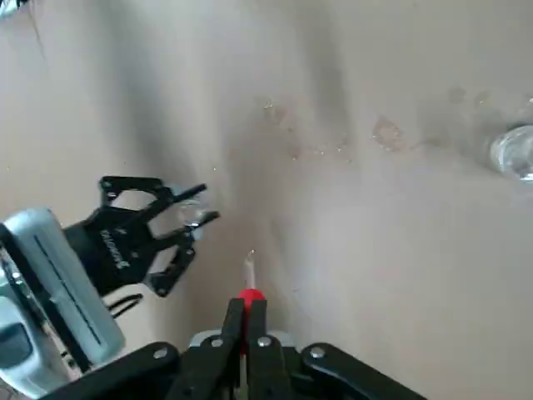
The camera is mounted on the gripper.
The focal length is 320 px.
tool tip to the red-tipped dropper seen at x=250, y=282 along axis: 34cm
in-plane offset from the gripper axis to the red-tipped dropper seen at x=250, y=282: 2cm to the left, 12cm down
